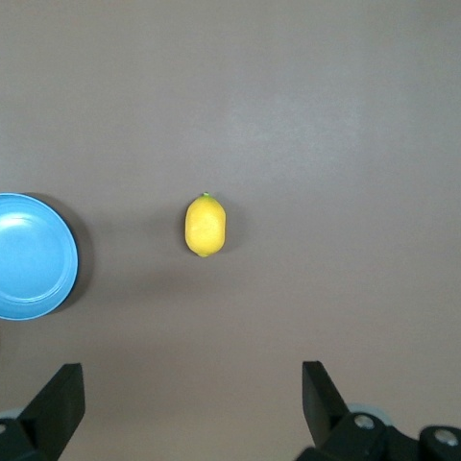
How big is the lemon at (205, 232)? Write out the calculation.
Physical size ≈ 8.9 cm
Opposite edges: (205, 193), (205, 256)
Apparent size = 256 - 193 = 63 px
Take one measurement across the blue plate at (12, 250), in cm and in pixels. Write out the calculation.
Physical size ≈ 19.5 cm
Opposite edges: (12, 194), (12, 319)
Apparent size = 319 - 194 = 125 px
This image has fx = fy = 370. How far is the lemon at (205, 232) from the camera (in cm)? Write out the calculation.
Distance from the camera = focal length × physical size / apparent size = 370 × 8.9 / 63 = 52.3 cm
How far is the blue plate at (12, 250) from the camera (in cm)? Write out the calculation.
Distance from the camera = focal length × physical size / apparent size = 370 × 19.5 / 125 = 57.7 cm
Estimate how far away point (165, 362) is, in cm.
61.0
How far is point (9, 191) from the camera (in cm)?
56.9
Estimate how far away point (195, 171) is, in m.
0.565
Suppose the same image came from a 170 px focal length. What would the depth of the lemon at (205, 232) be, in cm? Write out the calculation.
Distance from the camera = focal length × physical size / apparent size = 170 × 8.9 / 63 = 24.0 cm
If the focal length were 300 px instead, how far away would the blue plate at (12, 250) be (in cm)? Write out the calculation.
Distance from the camera = focal length × physical size / apparent size = 300 × 19.5 / 125 = 46.8 cm
